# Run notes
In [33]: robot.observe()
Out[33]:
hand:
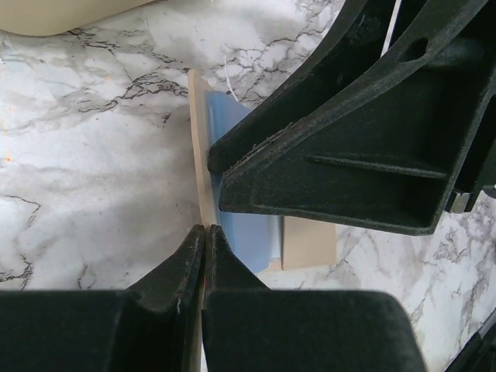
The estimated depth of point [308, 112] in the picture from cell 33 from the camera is 15.7cm.
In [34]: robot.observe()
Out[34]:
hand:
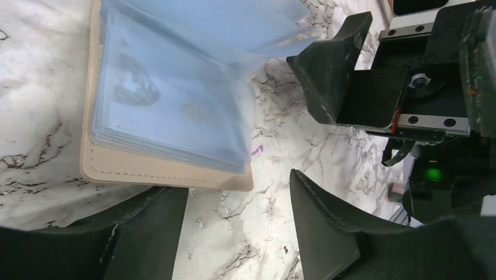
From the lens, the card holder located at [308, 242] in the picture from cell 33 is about 24.0cm away.
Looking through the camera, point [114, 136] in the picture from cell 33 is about 17.3cm away.
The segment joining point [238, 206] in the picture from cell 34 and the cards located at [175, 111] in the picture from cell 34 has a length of 9.2cm.
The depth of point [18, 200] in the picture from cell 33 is 14.1cm.
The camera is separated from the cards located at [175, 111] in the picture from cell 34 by 13.3cm.
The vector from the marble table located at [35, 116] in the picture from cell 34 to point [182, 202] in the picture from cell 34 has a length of 7.2cm.
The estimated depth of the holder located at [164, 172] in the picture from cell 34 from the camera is 12.0cm.
